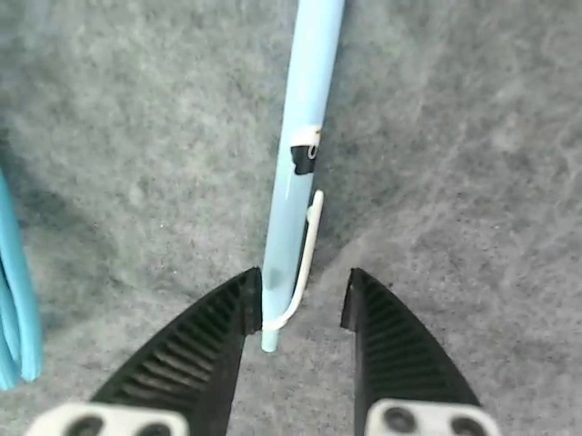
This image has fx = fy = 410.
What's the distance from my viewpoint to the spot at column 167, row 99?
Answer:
0.116m
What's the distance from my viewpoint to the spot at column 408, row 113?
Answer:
0.116m
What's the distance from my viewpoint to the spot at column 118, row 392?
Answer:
0.081m
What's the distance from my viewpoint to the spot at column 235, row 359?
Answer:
0.106m
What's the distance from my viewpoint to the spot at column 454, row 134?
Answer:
0.118m
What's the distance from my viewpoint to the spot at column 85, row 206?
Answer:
0.128m
